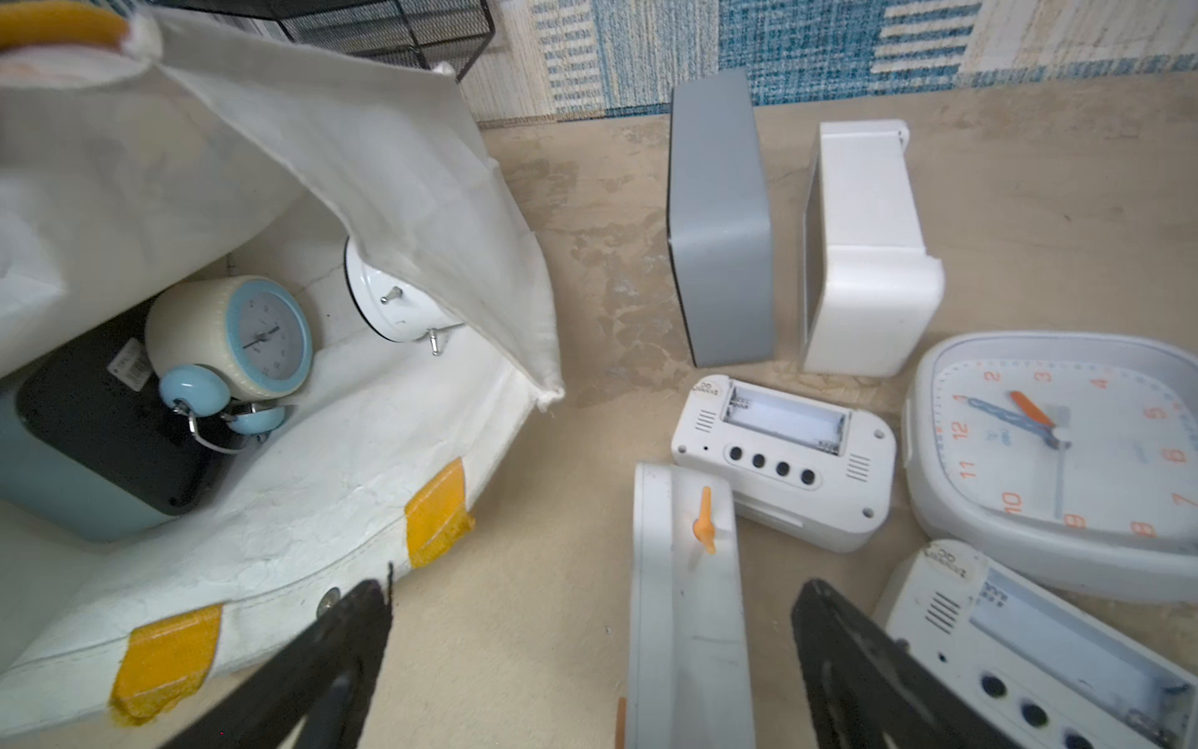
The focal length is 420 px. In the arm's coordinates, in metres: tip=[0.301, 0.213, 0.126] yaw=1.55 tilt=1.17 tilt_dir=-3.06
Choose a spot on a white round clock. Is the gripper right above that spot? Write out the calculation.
White round clock: pixel (1050, 427)
Where the gripper would land: (631, 649)
Gap right in the picture ≈ 0.165 m
Gap up in the picture ≈ 0.068 m
Picture right, in the arm's axes = (cos(yaw), sin(yaw)) = (cos(1.55), sin(1.55)) = (0.021, 1.000)
Picture up, in the arm's axes = (-sin(yaw), cos(yaw)) = (-1.000, 0.021)
Move = gap right · picture right + gap up · picture up = 0.165 · (0.021, 1.000) + 0.068 · (-1.000, 0.021) = (-0.065, 0.166) m
New position = tip + move = (0.301, 0.213) + (-0.065, 0.166) = (0.236, 0.379) m
Length of the move = √((-0.065)² + 0.166²) = 0.178 m
Lined up (within 0.02 m)? 0.178 ≥ 0.02, so no
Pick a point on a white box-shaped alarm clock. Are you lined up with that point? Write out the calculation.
White box-shaped alarm clock: pixel (871, 284)
Where the gripper would land: (631, 649)
Gap right in the picture ≈ 0.114 m
Gap up in the picture ≈ 0.123 m
Picture right, in the arm's axes = (cos(yaw), sin(yaw)) = (cos(1.55), sin(1.55)) = (0.021, 1.000)
Picture up, in the arm's axes = (-sin(yaw), cos(yaw)) = (-1.000, 0.021)
Move = gap right · picture right + gap up · picture up = 0.114 · (0.021, 1.000) + 0.123 · (-1.000, 0.021) = (-0.121, 0.117) m
New position = tip + move = (0.301, 0.213) + (-0.121, 0.117) = (0.180, 0.330) m
Length of the move = √((-0.121)² + 0.117²) = 0.168 m
Lined up (within 0.02 m)? 0.168 ≥ 0.02, so no
